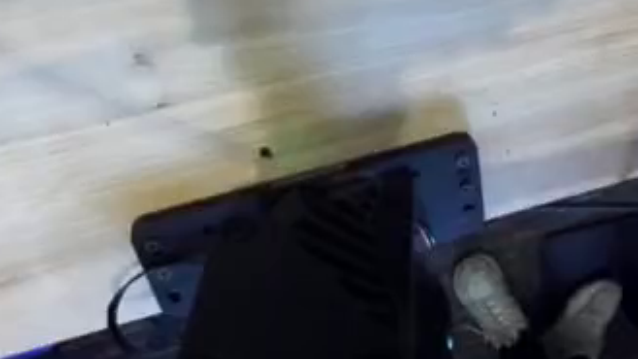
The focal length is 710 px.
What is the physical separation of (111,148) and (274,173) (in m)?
0.086

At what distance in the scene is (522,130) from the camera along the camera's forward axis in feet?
1.371

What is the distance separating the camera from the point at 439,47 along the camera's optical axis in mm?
381

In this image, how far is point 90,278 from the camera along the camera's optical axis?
427 mm

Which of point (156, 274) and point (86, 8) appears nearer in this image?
point (86, 8)

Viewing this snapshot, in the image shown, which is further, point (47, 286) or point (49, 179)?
point (47, 286)

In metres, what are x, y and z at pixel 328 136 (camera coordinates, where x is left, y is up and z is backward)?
(-0.006, 0.024, -0.401)

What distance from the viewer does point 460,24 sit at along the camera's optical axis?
1.232 feet

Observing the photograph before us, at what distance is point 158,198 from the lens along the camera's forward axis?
0.406 meters

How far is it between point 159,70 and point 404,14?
12.8 centimetres

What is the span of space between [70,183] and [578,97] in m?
0.291

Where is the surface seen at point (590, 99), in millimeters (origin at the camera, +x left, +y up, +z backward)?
(-166, 48, -413)

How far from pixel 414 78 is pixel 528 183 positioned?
4.43 inches

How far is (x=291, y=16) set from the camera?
360mm

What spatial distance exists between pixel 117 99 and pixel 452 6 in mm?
180

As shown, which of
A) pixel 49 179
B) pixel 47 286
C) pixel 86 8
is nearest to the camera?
pixel 86 8

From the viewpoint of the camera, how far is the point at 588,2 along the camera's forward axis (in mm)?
379

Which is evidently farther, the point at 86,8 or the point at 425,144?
the point at 425,144

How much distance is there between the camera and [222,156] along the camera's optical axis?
15.65 inches

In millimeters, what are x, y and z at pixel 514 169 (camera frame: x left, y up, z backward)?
(-123, 6, -433)

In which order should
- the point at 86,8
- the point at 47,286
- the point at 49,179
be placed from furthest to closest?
the point at 47,286 > the point at 49,179 > the point at 86,8

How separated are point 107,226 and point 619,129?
31.1cm

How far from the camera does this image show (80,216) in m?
0.405
